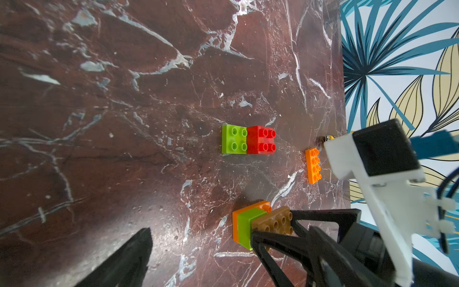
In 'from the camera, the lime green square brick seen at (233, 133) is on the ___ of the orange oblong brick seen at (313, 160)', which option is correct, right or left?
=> Left
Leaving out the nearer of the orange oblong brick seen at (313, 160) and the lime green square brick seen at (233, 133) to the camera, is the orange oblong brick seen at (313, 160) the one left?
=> Yes
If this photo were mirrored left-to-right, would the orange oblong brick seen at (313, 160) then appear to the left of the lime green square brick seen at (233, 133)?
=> Yes
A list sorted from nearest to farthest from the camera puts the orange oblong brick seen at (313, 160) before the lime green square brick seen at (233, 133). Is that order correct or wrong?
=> Wrong
